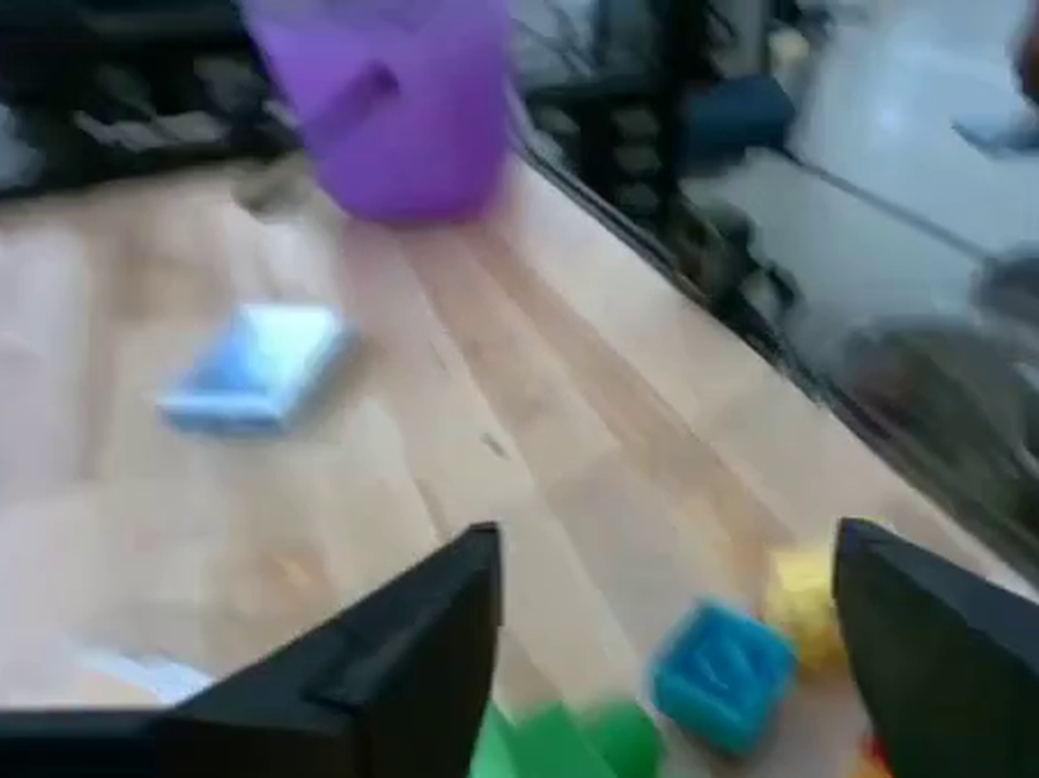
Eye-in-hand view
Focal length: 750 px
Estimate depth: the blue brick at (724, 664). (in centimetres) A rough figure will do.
I'd say 23 centimetres.
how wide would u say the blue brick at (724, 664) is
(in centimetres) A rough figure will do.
Maybe 4 centimetres.
